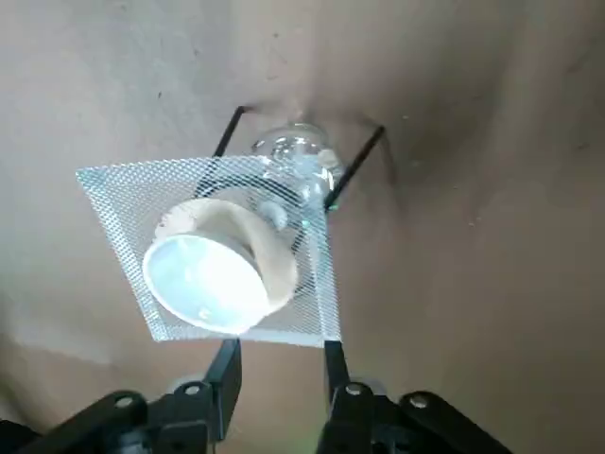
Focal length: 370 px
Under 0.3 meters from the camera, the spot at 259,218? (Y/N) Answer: Y
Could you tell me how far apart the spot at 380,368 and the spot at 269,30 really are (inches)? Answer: 14.1 inches
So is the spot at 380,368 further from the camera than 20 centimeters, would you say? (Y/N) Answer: Y
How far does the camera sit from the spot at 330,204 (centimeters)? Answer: 19.4 centimeters
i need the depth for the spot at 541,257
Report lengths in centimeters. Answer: 29.9 centimeters
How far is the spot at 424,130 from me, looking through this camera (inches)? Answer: 10.4 inches
